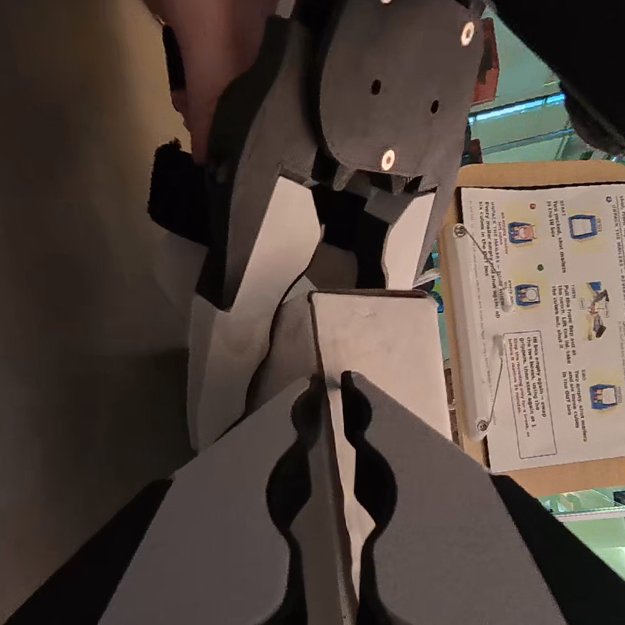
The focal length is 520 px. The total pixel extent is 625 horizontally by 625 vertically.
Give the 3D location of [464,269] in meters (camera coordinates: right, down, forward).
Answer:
(0.148, -0.034, 0.516)

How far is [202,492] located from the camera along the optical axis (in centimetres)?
8.9

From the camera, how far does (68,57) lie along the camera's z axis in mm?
208

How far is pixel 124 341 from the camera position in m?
0.198

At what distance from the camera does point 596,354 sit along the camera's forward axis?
20.70 inches

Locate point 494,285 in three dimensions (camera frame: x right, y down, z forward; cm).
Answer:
(18.4, -2.0, 53.1)

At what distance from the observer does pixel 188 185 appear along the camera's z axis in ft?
0.534

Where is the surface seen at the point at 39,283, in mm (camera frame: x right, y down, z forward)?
(-80, -6, 164)

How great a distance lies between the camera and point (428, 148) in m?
0.184

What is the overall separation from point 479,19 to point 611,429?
46.9 centimetres

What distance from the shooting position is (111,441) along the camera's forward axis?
176 mm

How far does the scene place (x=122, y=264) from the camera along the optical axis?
209 mm

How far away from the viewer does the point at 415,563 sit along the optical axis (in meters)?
0.071
